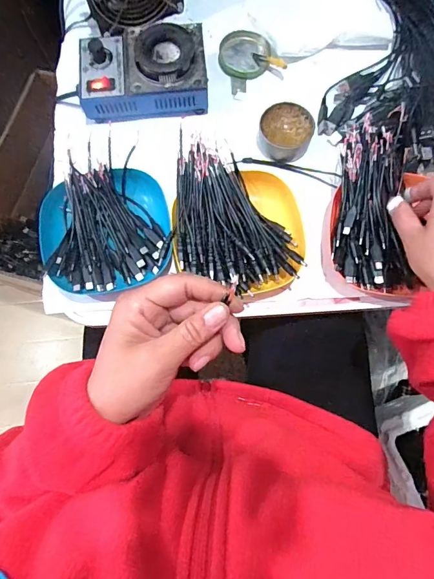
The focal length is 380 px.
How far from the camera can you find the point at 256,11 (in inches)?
20.78

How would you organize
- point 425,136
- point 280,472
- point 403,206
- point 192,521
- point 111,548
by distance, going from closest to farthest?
point 111,548
point 192,521
point 280,472
point 403,206
point 425,136

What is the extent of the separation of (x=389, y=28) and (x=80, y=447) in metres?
0.585

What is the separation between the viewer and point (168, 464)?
0.295 meters

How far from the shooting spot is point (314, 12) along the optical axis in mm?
518

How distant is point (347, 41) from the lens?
49.6cm

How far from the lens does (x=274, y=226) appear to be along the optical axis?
0.426 m

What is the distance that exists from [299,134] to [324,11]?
0.203m

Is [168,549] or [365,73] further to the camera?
[365,73]

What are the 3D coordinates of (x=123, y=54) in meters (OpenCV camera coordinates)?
(-0.111, -0.278, 0.454)

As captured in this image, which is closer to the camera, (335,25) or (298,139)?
(298,139)

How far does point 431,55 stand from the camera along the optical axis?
0.460 metres

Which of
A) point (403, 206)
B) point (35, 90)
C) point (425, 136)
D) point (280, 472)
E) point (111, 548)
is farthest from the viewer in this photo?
point (35, 90)

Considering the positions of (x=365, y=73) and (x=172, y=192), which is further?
(x=365, y=73)

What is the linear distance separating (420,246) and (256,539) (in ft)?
0.894

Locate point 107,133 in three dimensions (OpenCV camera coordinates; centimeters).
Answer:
(-12.0, -17.0, 41.9)

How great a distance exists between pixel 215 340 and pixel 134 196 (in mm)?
239

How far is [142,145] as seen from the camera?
41.3 cm

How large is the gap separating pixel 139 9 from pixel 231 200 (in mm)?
301

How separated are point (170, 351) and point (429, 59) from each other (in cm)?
47.2

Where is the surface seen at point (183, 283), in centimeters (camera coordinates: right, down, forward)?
(-2.3, -0.4, 26.1)

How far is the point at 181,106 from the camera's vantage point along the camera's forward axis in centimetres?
46.7

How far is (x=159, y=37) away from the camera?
1.454ft
